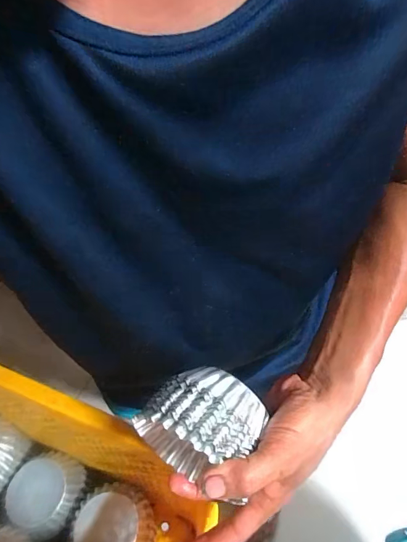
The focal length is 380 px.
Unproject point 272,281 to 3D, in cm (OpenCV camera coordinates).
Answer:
(5.7, 0.9, 30.7)

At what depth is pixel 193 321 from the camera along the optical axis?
1.061ft

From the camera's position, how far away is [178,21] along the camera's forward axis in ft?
0.537

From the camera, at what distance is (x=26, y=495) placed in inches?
19.81

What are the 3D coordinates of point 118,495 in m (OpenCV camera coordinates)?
(-0.108, 0.288, 0.492)

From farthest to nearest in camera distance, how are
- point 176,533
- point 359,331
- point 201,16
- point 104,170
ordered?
point 176,533, point 359,331, point 104,170, point 201,16

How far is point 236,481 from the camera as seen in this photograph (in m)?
0.241

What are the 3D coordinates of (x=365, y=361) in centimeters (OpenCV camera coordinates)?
(12.8, 7.1, 29.6)

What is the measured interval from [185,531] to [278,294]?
1.474ft

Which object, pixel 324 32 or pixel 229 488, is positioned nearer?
pixel 324 32

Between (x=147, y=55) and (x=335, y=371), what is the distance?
25.4 centimetres

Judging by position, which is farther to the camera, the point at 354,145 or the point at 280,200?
the point at 280,200

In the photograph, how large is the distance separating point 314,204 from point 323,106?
0.069 m

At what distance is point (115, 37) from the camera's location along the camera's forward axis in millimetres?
159

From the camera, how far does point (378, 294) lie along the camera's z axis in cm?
30.8

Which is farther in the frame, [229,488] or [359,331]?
[359,331]

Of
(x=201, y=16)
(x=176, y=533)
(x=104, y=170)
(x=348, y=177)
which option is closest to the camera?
(x=201, y=16)

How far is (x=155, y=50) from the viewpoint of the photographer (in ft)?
0.533

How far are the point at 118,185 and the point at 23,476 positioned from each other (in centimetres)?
48.5

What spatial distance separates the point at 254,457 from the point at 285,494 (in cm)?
5.8

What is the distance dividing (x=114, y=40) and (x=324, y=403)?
26.4 centimetres

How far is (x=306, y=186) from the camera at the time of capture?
23.7 cm

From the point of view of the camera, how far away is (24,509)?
0.491 meters
